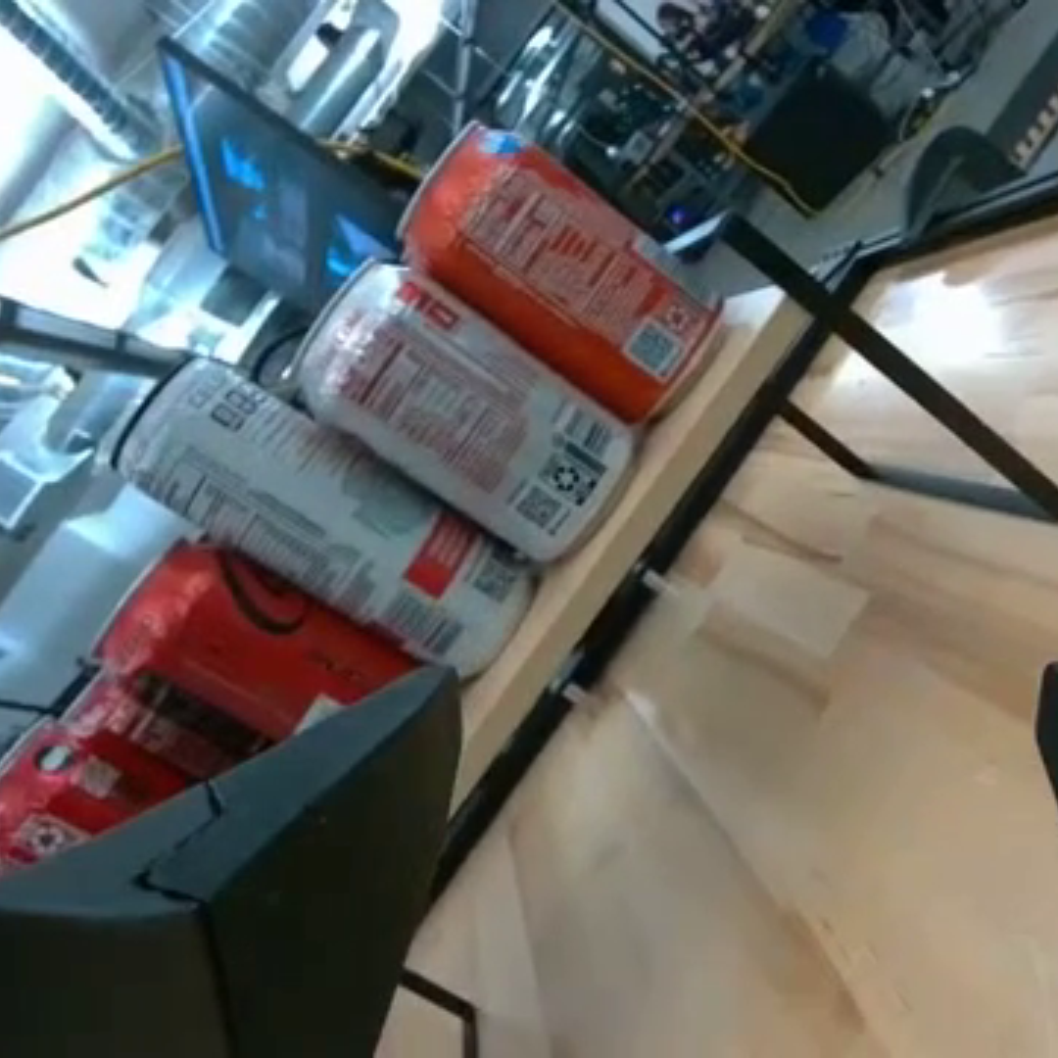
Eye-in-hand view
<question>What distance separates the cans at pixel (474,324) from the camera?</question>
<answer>352 mm.</answer>
